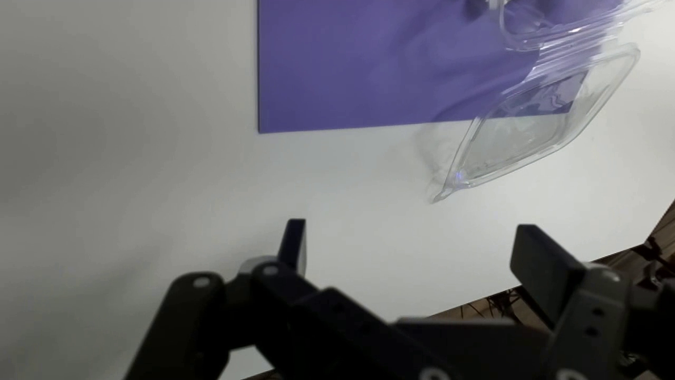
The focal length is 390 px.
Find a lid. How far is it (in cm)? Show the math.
Position in the image: (545, 110)
Edges: (445, 179), (637, 49)
Span in the image = sqrt((637 - 445)**2 + (179 - 49)**2) = 232 px
Real span ~ 23.5 cm
Depth = focal length * real span / span in the image = 390 * 23.5 / 232 = 39.5 cm
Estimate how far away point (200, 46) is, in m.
0.242
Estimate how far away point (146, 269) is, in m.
0.327
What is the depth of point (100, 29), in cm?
21.8
